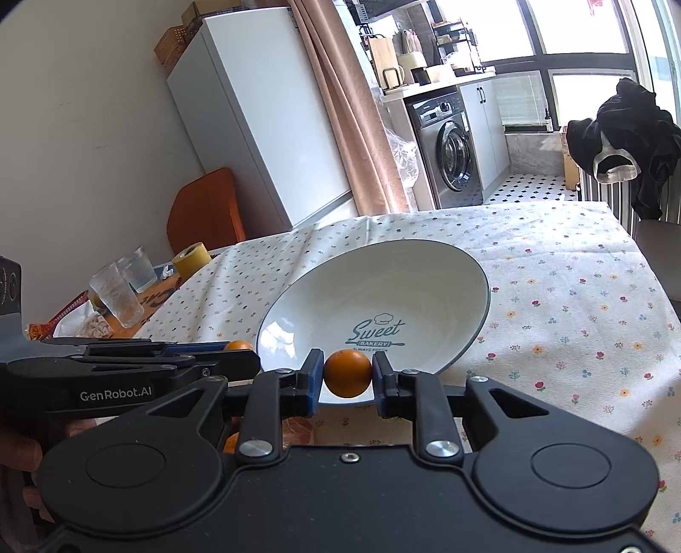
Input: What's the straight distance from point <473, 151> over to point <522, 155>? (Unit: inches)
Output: approximately 30.9 in
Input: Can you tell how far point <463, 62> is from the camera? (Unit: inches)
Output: approximately 79.8 in
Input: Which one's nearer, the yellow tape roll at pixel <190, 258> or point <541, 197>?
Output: the yellow tape roll at pixel <190, 258>
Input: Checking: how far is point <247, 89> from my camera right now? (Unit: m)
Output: approximately 0.899 m
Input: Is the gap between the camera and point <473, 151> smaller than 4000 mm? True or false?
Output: true
